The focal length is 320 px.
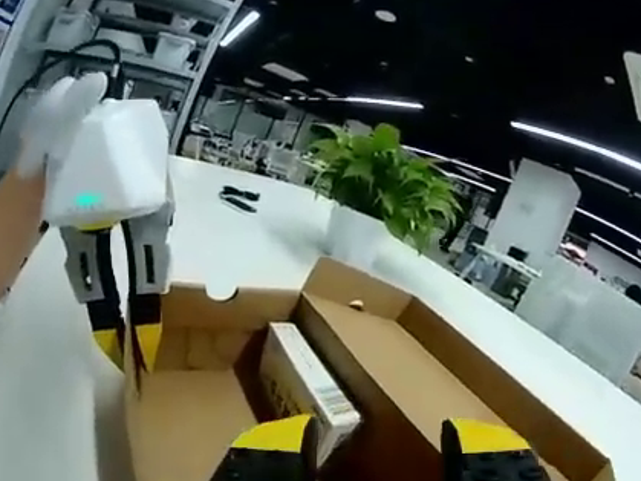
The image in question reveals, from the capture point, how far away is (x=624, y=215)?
328.1 centimetres

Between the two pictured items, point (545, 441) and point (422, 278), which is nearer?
point (545, 441)

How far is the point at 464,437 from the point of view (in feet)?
0.255

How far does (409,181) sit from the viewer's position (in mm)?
664

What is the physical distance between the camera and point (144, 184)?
154 millimetres

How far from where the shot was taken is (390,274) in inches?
32.27

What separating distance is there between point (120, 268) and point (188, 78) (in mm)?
1995

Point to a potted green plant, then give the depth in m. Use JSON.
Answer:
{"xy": [389, 186], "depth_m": 0.671}

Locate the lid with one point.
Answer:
(416,365)

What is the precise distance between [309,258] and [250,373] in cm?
42.8

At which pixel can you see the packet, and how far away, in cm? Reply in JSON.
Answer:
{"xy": [312, 392], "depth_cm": 20.4}

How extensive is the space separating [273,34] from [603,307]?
4.731m

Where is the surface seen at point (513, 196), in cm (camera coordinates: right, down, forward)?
(315.4, -80.5, 465.7)

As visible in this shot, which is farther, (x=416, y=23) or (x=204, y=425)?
(x=416, y=23)

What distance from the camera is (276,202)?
1.193 metres

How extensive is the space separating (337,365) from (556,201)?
547.4 centimetres

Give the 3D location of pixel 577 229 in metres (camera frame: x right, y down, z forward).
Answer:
(4.038, -0.304, 3.955)

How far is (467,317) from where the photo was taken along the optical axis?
0.703 m

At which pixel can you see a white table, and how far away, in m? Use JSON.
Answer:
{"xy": [234, 232], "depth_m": 0.698}

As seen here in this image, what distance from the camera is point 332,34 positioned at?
346.6 cm

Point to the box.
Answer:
[450, 377]

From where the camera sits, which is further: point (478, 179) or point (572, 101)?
point (478, 179)
